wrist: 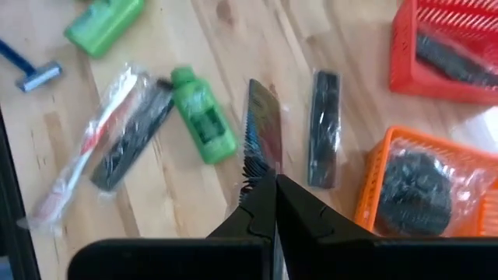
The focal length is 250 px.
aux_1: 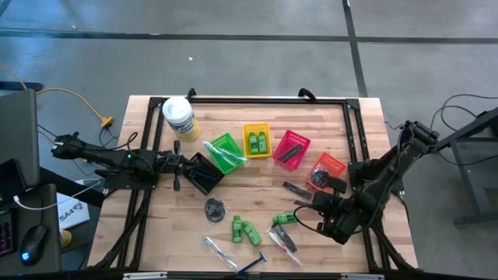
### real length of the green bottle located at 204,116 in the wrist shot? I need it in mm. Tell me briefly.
About 100 mm.

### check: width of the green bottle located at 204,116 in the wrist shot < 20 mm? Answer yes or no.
No

